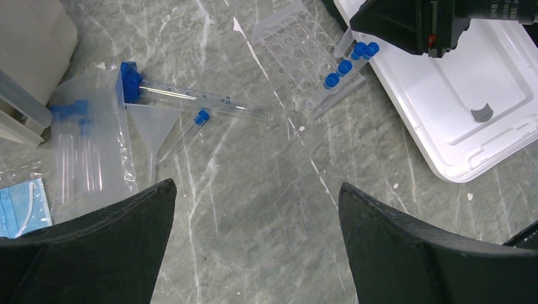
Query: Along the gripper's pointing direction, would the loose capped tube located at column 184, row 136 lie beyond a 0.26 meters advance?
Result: No
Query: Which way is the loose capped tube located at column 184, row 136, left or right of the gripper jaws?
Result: Left, as far as I can tell.
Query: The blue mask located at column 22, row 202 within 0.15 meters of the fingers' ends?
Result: No
